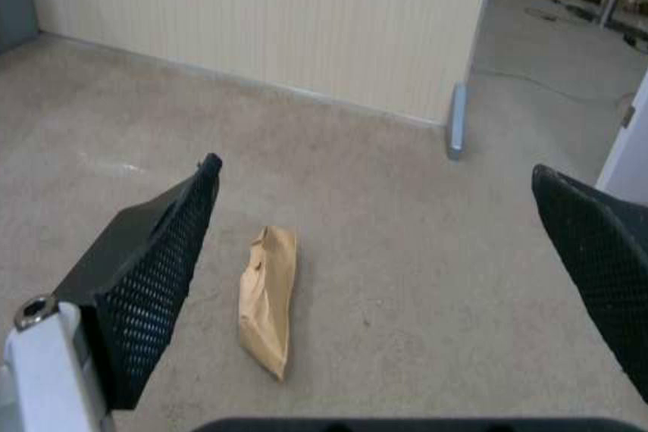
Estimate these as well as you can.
Looking at the picture, what's the actual width of the paper bag at column 267, row 298? Round it.
=> Just about 8 cm.
For this image, determine the depth of the paper bag at column 267, row 298. Round it.
=> That's 52 cm.
